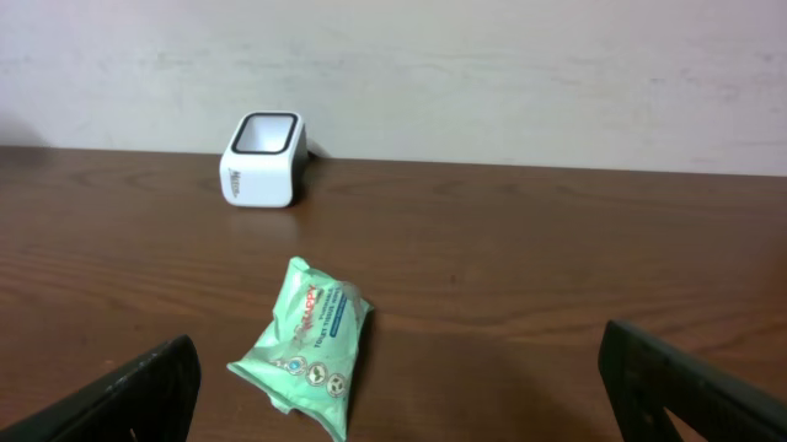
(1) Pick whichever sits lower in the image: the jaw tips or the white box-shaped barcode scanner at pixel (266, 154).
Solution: the jaw tips
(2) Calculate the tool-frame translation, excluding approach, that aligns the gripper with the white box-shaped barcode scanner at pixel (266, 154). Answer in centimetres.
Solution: left by 14.7 centimetres and down by 5.2 centimetres
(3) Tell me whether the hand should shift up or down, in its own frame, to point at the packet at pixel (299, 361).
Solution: down
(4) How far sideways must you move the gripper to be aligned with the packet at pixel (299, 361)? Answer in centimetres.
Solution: left by 5.6 centimetres
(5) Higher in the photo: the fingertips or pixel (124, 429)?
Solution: the fingertips
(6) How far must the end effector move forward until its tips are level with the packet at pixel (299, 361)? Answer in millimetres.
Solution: 114 millimetres
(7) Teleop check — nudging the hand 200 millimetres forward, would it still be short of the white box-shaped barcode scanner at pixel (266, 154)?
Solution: yes
